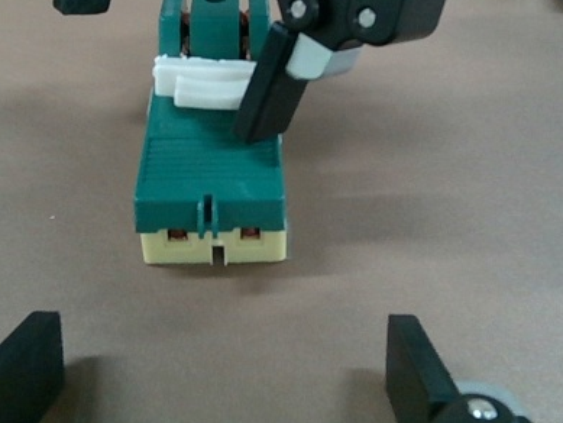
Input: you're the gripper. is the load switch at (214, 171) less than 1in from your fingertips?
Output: No.
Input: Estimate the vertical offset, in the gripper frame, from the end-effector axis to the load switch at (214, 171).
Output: 2.0in up.
